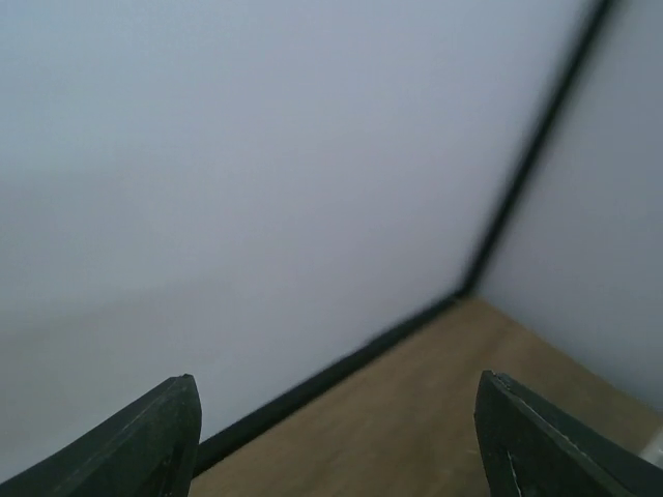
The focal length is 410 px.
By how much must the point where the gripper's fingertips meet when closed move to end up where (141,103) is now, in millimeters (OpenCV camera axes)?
(-108, -117, 128)

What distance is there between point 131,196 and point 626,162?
67.6 centimetres

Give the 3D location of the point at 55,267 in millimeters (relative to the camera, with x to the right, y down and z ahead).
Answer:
(-165, 9, 236)

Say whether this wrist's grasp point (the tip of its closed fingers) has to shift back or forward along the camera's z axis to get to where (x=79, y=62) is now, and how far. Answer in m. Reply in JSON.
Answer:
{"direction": "forward", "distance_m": 0.099}

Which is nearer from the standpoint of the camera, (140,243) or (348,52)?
(140,243)

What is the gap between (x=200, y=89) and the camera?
243 mm

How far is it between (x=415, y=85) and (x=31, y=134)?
1.041ft

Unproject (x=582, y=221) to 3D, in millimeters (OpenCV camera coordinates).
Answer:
(409, -51, 667)

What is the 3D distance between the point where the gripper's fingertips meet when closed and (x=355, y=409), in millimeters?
445

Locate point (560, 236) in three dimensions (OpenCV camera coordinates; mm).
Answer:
(389, -27, 696)

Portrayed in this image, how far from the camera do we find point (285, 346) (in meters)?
0.469

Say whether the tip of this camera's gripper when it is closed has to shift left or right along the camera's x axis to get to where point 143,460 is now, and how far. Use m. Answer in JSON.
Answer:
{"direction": "left", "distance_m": 0.034}

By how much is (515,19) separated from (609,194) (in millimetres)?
334

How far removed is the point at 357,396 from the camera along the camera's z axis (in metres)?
0.526

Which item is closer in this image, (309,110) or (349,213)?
(309,110)

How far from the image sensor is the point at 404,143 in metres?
0.430

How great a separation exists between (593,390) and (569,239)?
0.246m

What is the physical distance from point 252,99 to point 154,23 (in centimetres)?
7.6

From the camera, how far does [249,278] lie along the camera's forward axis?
14.32 inches

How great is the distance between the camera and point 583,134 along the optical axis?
635 millimetres

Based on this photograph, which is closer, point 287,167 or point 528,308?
point 287,167

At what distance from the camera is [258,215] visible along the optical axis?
0.333 metres

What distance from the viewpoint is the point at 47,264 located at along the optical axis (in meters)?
0.232

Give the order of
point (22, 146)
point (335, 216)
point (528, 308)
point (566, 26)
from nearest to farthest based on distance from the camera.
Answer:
point (22, 146) → point (335, 216) → point (566, 26) → point (528, 308)

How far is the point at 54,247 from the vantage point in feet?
0.754

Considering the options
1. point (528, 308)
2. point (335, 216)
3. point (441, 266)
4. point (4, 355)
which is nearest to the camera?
point (4, 355)

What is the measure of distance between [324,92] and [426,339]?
0.452 metres
